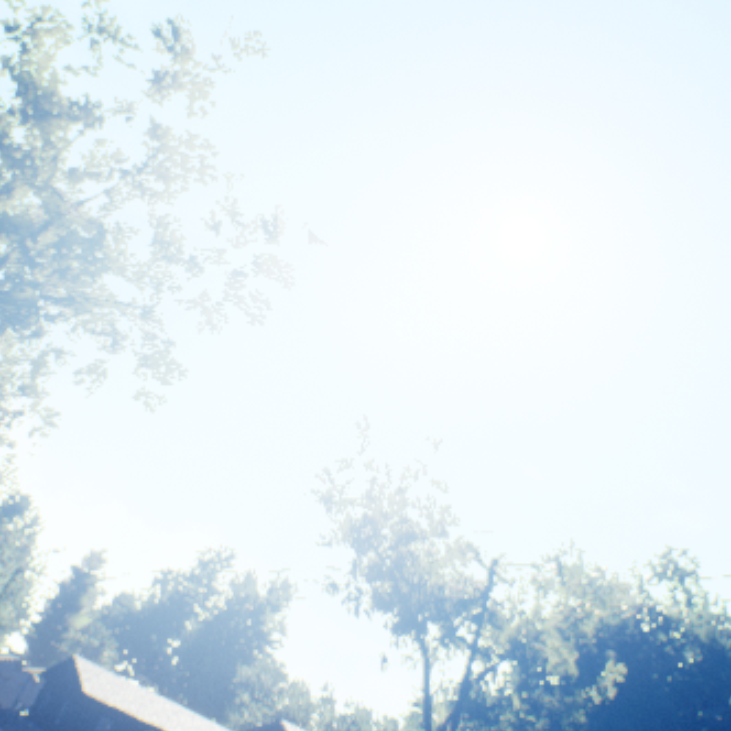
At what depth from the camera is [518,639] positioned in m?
34.2

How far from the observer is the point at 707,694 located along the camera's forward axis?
5299 cm

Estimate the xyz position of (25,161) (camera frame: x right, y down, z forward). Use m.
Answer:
(-10.97, -6.65, 22.08)

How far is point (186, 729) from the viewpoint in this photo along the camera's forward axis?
6072 centimetres

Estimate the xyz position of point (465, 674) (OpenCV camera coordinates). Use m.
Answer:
(3.12, 9.60, 22.98)

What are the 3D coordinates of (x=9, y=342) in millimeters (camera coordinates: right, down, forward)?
(-15907, -1186, 31186)

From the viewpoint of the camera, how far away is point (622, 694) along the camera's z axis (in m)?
53.3

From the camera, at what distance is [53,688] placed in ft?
201

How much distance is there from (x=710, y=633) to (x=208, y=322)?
156 feet

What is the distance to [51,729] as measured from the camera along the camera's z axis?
56.7 metres

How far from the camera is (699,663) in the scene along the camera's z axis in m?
55.0

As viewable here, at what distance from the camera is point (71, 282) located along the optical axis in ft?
73.8

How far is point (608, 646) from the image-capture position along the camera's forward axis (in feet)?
177
